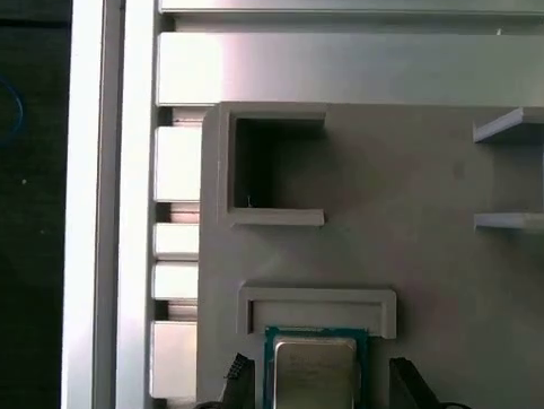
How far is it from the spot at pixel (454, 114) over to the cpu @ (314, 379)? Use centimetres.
11.4
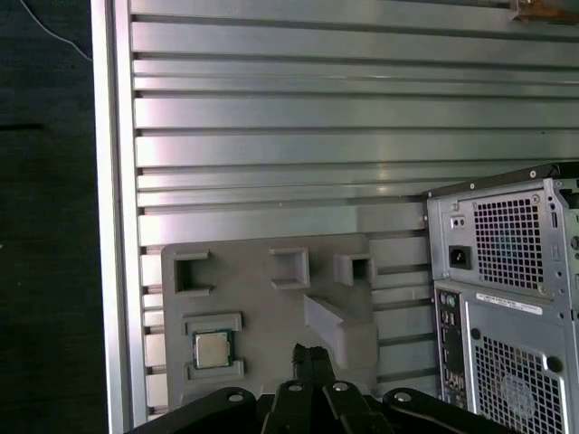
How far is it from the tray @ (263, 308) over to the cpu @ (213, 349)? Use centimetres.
6.3
